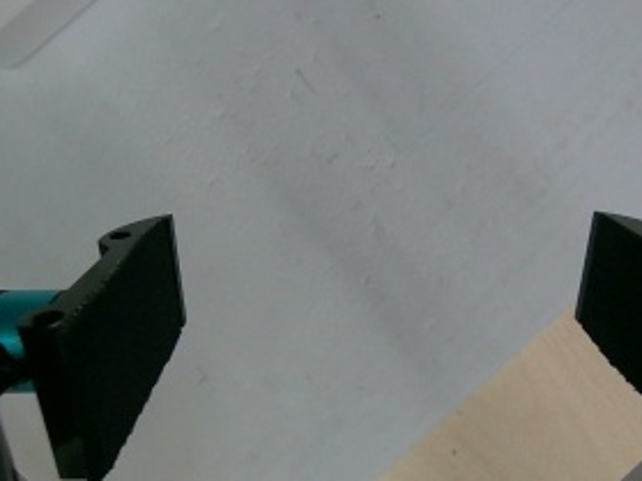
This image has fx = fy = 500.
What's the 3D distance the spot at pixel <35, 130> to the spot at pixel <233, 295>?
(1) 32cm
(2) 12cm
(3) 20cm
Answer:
(2)
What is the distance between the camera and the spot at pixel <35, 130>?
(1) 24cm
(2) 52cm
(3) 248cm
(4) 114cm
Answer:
(1)
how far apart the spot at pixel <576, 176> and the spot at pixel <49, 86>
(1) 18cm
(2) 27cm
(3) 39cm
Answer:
(2)
